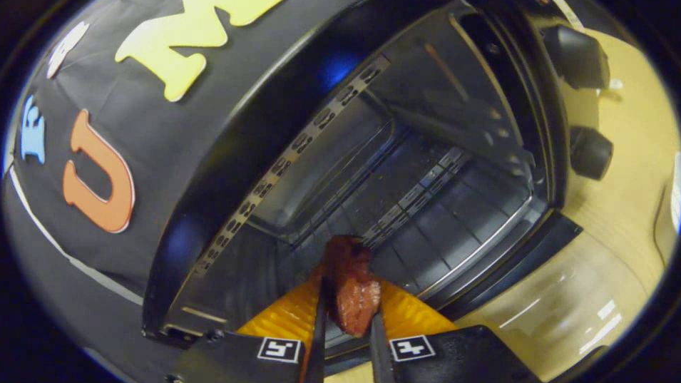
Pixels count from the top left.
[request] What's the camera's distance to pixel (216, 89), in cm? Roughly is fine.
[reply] 35 cm
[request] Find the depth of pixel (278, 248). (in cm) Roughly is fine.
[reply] 28 cm
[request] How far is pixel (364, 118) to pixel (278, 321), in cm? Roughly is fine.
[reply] 25 cm
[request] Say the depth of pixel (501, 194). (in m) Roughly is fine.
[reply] 0.13 m
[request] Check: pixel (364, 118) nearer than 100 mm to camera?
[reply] no
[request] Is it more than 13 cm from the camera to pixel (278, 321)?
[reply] no
